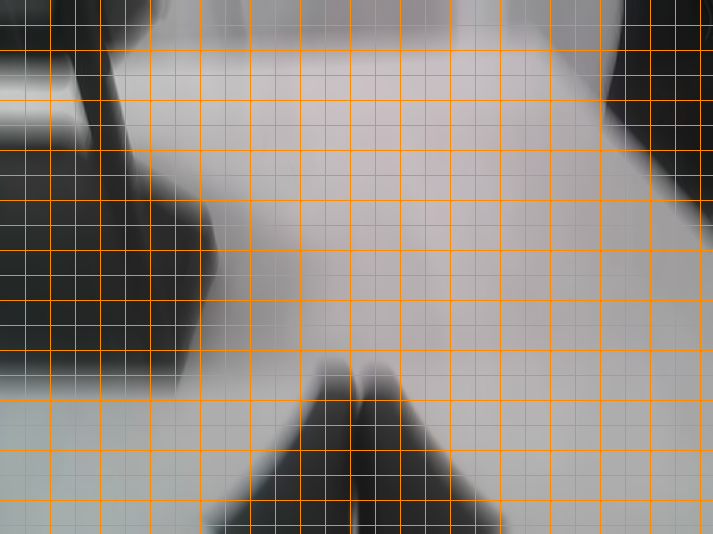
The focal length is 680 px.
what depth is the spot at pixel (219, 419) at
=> 32 cm
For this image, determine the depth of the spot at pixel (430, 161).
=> 50 cm
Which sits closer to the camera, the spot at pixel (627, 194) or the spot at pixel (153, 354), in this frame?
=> the spot at pixel (153, 354)
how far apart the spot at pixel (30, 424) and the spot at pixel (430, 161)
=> 31 cm
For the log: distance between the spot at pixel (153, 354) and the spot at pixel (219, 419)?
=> 5 cm
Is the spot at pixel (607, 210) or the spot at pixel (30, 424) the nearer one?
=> the spot at pixel (30, 424)
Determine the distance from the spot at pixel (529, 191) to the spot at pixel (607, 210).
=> 5 cm
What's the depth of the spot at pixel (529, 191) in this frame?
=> 45 cm
